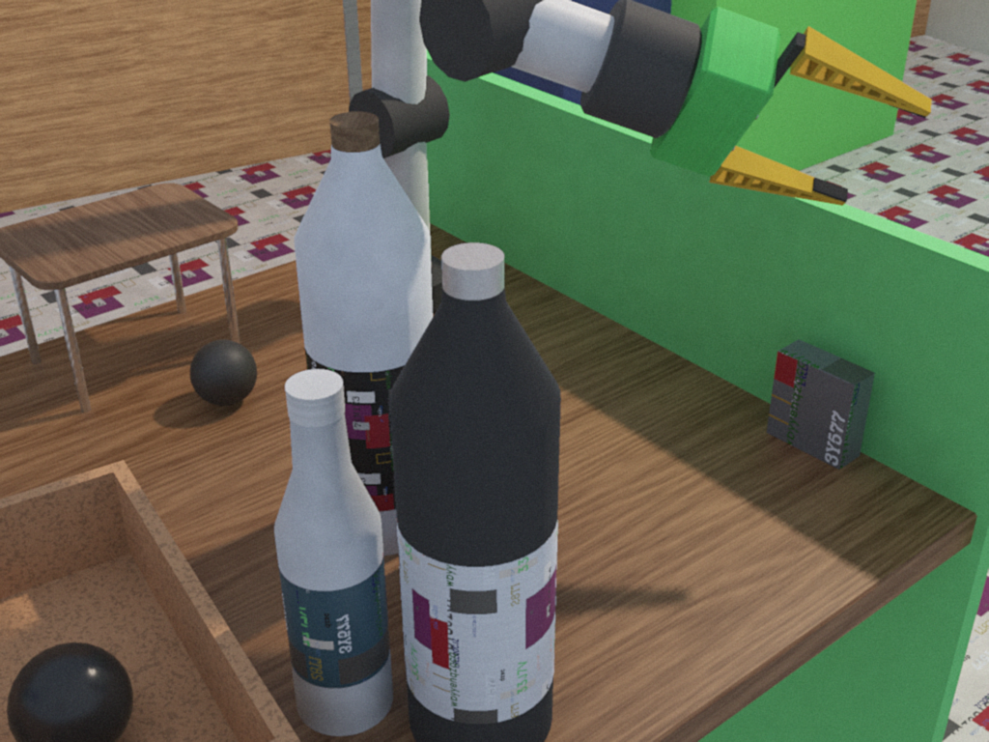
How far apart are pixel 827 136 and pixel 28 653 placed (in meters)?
2.713

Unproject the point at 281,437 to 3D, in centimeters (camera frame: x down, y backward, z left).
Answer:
(5.5, -99.7, 17.7)

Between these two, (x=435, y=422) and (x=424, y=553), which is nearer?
(x=435, y=422)

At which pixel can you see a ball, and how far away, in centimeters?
(223,372), 100.3 centimeters

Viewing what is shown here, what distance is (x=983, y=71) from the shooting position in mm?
3786

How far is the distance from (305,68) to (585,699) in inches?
102.71

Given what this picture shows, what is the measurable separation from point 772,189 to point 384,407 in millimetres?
303

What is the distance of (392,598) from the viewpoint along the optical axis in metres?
0.828

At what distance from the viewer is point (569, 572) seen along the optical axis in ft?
2.790

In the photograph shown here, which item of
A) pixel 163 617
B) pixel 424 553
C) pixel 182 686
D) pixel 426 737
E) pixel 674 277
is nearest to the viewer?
pixel 424 553

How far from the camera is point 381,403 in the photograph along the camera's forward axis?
0.800 metres

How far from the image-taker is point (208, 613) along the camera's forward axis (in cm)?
70.8

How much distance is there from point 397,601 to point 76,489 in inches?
9.12

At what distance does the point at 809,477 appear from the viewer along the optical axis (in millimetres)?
945

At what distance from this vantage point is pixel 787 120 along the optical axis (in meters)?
2.965

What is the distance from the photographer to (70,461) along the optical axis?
3.181 feet

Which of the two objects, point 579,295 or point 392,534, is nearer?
point 392,534

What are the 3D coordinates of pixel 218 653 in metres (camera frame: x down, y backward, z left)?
(0.163, -0.692, 0.159)
